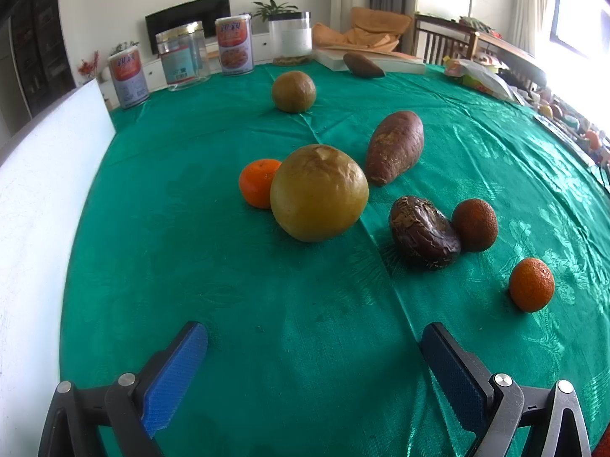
What is wider in real life, the dark-orange tangerine at (x=474, y=225) or the greenish-brown round fruit at (x=294, y=92)? the greenish-brown round fruit
In relation to the small tangerine at (x=256, y=183), is the dark wrinkled fruit at (x=423, y=233) right or left in the image? right
Which is it in the photo: is the dark wrinkled fruit at (x=423, y=233) to the left or to the right of the bright tangerine at (x=531, y=284)? left
From the camera's viewpoint, does the greenish-brown round fruit at (x=294, y=92) sit closer or farther than the bright tangerine at (x=531, y=284)? farther
Getting the dark-orange tangerine at (x=474, y=225) to the small tangerine at (x=256, y=183) means moving it which way on screen, right or left? left
Looking at the greenish-brown round fruit at (x=294, y=92), would the dark-orange tangerine at (x=474, y=225) have to come closer to the camera or go farther from it to end up there? farther
